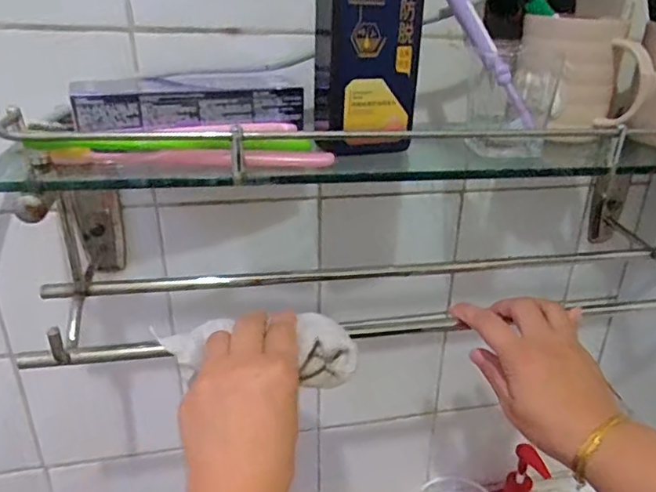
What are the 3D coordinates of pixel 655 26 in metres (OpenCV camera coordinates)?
(0.279, -0.188, 0.454)

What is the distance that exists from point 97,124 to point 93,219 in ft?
0.454

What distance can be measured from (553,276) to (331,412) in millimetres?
321

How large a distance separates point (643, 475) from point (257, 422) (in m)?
0.246

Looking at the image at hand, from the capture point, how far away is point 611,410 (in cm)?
39.5

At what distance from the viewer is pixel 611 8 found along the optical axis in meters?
0.539

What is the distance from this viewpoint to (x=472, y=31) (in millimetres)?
419

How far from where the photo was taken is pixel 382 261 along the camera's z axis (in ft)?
1.960

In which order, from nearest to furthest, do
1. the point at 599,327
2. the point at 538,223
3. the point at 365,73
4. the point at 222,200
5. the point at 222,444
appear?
the point at 222,444
the point at 365,73
the point at 222,200
the point at 538,223
the point at 599,327

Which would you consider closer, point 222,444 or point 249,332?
point 222,444

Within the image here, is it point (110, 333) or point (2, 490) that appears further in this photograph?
point (2, 490)

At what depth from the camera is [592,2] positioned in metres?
0.545

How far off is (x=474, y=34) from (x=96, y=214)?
14.33 inches

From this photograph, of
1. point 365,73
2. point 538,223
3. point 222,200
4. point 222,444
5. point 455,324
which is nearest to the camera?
point 222,444

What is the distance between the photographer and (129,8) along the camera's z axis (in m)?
0.462

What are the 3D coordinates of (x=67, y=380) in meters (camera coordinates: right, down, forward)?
(-0.276, 0.143, 0.611)

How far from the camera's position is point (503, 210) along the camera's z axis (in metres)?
0.606

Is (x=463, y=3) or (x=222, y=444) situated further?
(x=463, y=3)

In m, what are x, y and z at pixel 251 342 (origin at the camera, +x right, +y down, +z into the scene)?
(-0.052, 0.067, 0.391)

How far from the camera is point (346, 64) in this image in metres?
0.384

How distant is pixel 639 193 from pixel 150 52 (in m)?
0.552

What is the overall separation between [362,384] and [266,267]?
0.716 ft

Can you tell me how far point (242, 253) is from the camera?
0.579m
